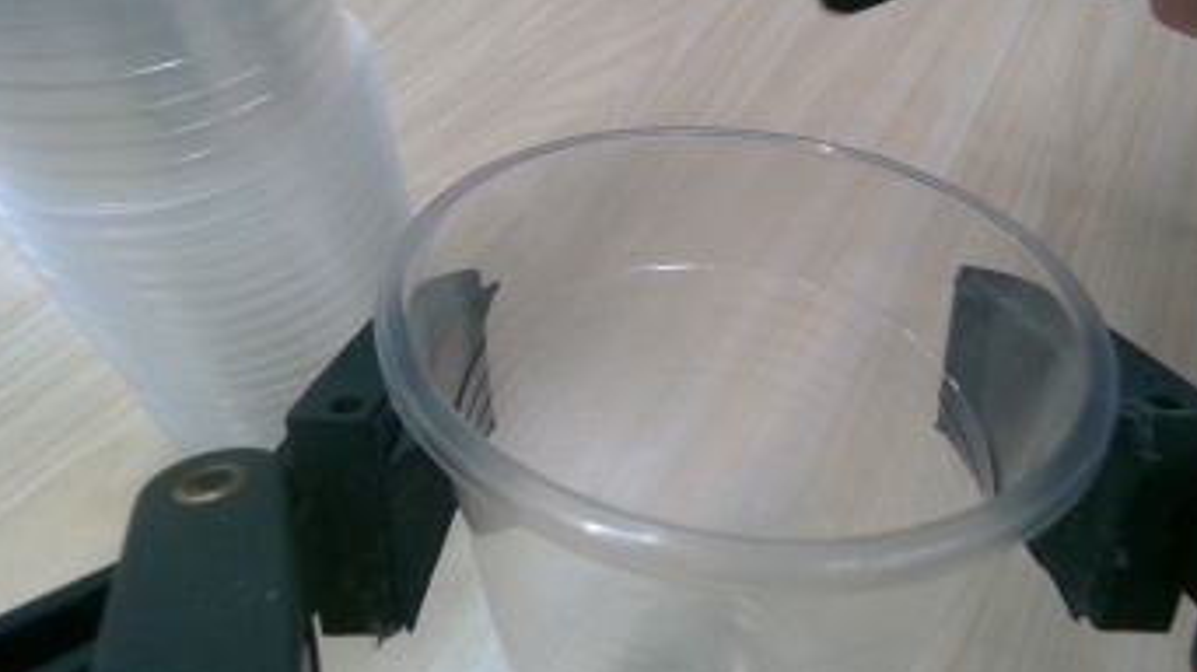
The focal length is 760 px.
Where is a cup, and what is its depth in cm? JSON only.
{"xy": [740, 505], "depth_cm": 17.8}
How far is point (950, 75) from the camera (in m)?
0.320
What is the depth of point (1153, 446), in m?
0.070
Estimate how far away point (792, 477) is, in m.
0.181
